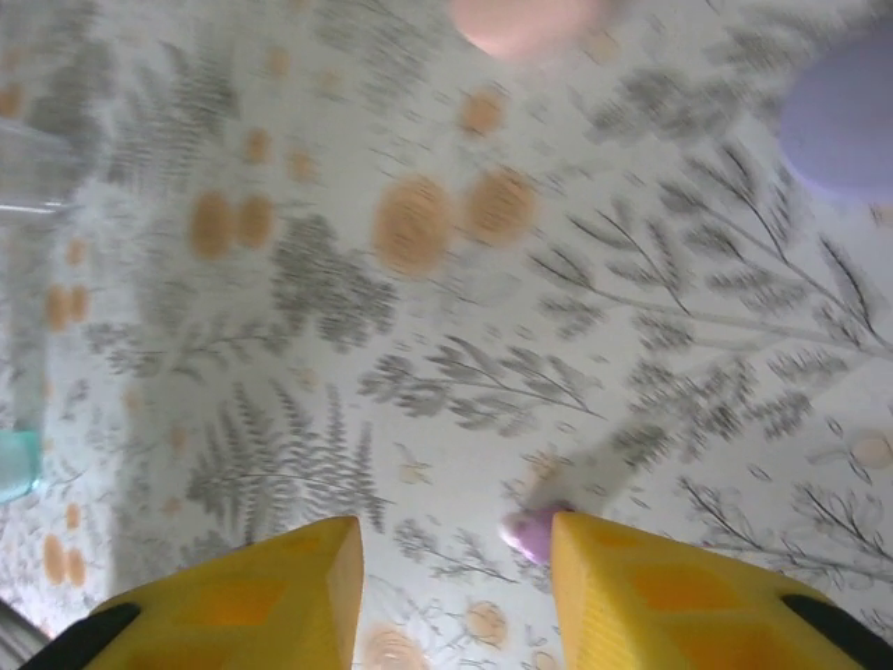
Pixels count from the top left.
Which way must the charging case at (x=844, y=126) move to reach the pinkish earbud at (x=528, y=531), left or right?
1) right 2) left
2)
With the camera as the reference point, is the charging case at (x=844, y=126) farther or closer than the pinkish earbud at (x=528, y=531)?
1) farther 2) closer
2)
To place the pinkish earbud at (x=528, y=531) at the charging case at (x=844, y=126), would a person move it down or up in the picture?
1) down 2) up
2)
